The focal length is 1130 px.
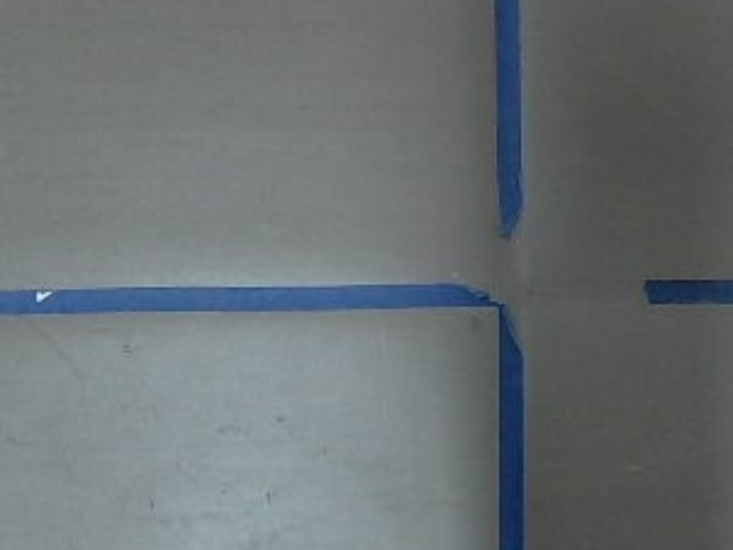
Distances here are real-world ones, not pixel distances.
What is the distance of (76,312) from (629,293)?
23.0cm

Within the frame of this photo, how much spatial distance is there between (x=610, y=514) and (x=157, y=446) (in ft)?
0.632

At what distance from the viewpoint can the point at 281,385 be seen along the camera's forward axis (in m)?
0.479

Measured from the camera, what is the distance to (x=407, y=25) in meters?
0.462

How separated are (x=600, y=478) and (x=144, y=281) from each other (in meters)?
0.208

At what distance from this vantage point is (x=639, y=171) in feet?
1.507

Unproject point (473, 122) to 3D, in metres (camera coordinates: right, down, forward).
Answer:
(0.044, -0.063, 0.463)

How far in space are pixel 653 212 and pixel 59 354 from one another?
0.834ft

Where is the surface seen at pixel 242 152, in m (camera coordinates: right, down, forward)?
(-0.051, -0.051, 0.472)

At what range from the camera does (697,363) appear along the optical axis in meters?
0.464

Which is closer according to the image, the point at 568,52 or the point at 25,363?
the point at 568,52

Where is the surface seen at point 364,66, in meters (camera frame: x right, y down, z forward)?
(-0.001, -0.086, 0.465)

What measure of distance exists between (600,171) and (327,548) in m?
0.196

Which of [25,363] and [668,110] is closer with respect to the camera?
[668,110]

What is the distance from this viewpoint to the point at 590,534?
1.554 ft

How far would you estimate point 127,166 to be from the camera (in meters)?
0.477

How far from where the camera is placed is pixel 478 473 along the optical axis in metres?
0.475

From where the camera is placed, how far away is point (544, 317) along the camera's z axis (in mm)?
468

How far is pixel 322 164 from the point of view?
470 millimetres

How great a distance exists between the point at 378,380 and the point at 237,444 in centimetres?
6.5
